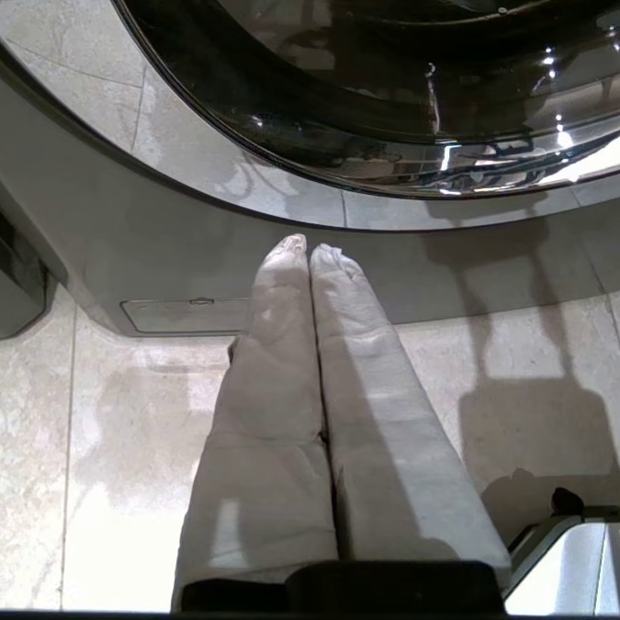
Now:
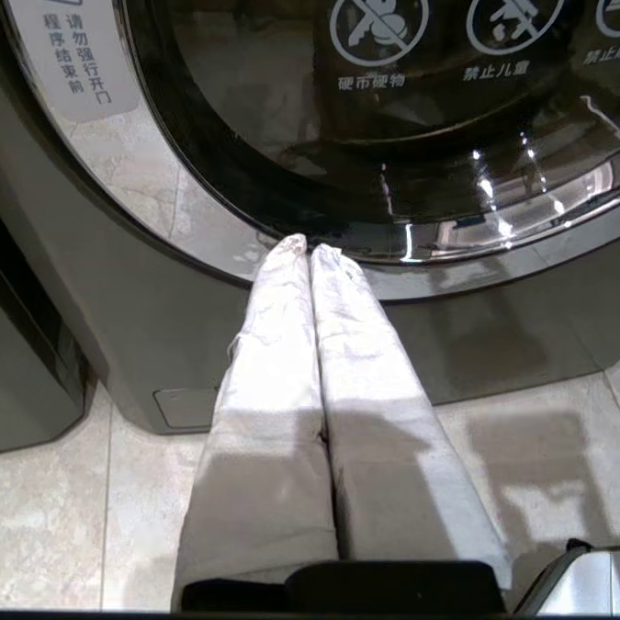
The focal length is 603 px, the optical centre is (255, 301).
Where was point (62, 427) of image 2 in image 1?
[20, 325]
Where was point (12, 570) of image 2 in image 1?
out of view
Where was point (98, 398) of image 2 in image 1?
[60, 293]
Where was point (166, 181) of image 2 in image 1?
[127, 76]
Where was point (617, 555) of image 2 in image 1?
[612, 527]
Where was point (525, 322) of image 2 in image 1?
[544, 251]
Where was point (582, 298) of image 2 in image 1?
[613, 230]
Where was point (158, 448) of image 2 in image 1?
[126, 350]
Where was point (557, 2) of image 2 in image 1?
out of view
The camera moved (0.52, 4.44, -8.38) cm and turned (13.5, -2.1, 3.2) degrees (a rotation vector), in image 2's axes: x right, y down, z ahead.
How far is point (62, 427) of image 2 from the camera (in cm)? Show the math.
Match in image 1: (20, 325)
Lens distortion: small
Corrected for the turn = (20, 325) rotated by (-13.5, 2.1, -3.2) degrees = (42, 483)
Disparity in y = 483 - 427 = 56 px
Pixels from centre = 483 - 301 = 182 px
Depth = (focal length × move down - pixels from centre × move ahead) / disparity = (603 × 4.44 - 182 × (-8.38)) / 56 = (2677.32 - (-1525.16)) / 56 = 4202.48 / 56 = 75.0 cm
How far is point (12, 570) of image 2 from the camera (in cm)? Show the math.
Match in image 1: out of view, so can't triangulate
Estimated depth ≈ 70.8 cm
